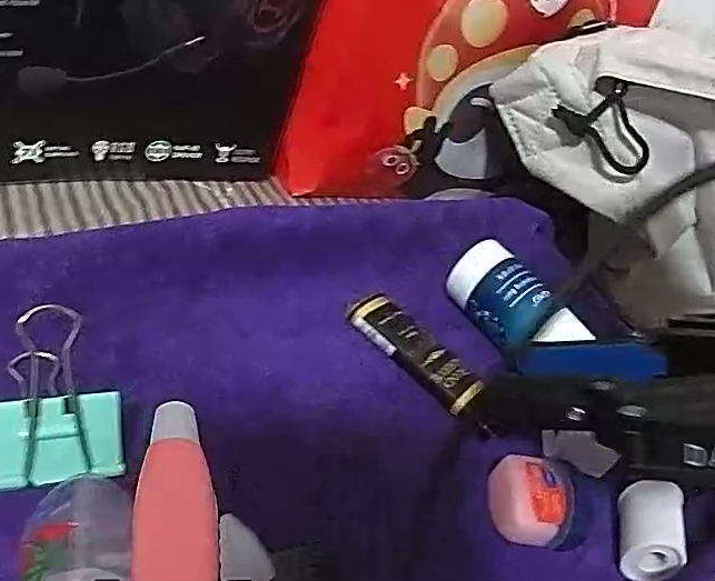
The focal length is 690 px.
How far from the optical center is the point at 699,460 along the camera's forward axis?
169 millimetres

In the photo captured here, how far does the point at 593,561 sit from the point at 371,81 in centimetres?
23.8

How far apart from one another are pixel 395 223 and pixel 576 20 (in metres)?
0.171

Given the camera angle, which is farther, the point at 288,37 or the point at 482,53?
the point at 482,53

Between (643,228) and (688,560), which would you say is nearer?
(688,560)

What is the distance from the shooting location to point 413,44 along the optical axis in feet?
1.059

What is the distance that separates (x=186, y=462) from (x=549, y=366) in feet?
0.596

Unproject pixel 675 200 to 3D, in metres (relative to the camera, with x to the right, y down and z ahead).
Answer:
(0.171, -0.054, 0.335)

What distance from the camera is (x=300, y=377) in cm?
25.5

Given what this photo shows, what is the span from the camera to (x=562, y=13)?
0.342 metres

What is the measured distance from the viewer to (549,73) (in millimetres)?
320

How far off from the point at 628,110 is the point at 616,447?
0.634 ft

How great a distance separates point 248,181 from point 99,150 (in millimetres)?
84

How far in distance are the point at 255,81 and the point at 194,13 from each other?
50mm

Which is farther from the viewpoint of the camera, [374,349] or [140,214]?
[140,214]

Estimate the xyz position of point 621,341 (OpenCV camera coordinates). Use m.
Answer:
(0.106, 0.016, 0.259)

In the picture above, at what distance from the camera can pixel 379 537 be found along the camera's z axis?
21.4 centimetres

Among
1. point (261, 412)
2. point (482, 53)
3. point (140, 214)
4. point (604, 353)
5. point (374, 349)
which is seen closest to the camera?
point (261, 412)

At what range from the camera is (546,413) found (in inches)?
9.02

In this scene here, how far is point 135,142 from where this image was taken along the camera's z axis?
309mm

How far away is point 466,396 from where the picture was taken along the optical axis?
269 millimetres

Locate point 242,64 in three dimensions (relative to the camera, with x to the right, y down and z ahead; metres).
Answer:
(-0.048, -0.108, 0.309)

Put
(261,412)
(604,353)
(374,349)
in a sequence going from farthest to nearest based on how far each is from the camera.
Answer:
(374,349) > (604,353) > (261,412)
